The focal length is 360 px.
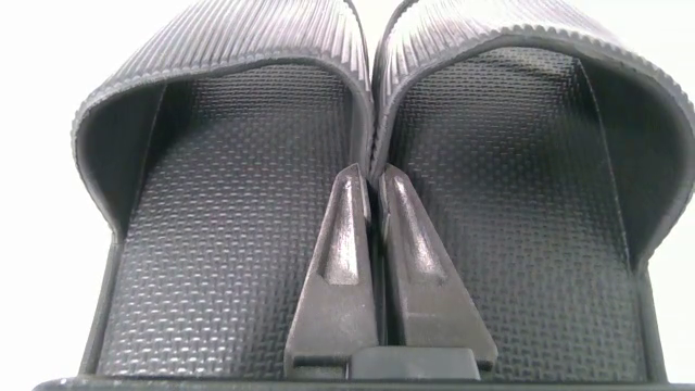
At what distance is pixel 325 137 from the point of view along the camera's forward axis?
12.8 cm

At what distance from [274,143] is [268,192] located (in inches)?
0.77

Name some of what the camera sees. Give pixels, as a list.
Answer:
- black slippers (217, 217)

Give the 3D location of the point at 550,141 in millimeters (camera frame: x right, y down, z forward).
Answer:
(72, -18, 124)

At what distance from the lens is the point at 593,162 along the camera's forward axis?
119 mm

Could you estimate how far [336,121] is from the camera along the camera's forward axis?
0.13 m

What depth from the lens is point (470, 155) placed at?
123 millimetres

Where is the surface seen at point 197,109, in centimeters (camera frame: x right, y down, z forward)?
(-5.5, -3.1, 13.1)

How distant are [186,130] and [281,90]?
0.04 meters

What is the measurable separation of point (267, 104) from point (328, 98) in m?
0.02

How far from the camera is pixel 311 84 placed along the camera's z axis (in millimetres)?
135

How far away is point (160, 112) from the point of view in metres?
0.13

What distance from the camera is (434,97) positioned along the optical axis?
13.1 cm

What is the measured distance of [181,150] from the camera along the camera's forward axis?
0.12m
